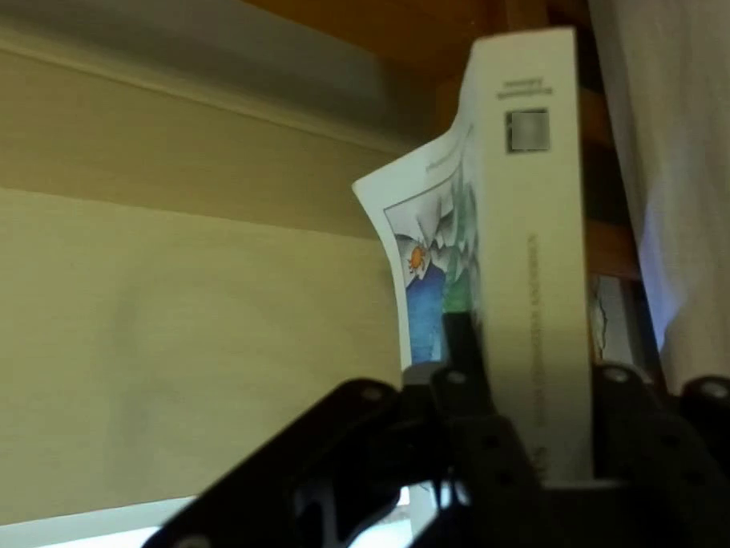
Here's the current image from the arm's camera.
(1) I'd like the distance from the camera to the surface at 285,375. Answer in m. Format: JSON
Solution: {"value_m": 0.320}
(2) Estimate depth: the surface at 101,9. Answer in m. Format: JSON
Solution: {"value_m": 0.325}
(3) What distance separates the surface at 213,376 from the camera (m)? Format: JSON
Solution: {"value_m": 0.299}
